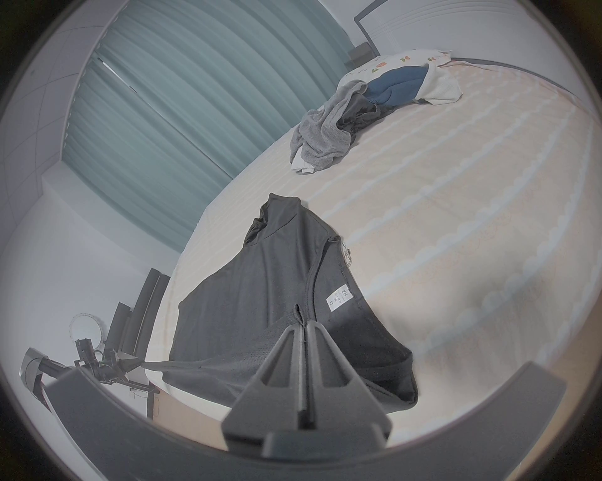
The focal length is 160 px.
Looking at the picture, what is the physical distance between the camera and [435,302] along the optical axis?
11.8 cm

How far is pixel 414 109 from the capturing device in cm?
29.4

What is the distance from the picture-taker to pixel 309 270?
231mm

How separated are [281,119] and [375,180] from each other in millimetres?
1432

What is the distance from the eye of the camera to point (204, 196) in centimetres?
170.5

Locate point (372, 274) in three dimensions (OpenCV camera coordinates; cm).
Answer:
(8.2, 3.8, 17.7)

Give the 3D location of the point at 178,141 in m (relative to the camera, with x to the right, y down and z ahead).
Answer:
(-1.225, -0.991, 1.221)

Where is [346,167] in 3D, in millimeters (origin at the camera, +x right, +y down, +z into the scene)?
(98, -161, 329)

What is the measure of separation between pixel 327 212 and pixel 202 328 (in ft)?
1.30

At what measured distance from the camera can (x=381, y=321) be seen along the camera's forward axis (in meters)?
0.14

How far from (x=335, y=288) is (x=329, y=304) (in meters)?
0.02

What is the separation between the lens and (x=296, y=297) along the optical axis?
0.724 feet

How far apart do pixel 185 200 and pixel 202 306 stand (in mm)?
1869

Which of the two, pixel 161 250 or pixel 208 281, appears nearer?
pixel 208 281

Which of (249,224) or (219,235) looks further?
(219,235)

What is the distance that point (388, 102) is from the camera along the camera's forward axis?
1.078 ft

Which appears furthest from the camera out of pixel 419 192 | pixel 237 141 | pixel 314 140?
pixel 237 141

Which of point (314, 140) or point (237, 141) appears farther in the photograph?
point (237, 141)

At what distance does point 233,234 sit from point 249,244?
0.17 metres

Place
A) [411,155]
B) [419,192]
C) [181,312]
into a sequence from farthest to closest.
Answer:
1. [181,312]
2. [411,155]
3. [419,192]

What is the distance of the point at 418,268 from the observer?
14.6 centimetres

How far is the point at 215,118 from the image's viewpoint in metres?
1.15

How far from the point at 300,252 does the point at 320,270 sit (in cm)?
5.0
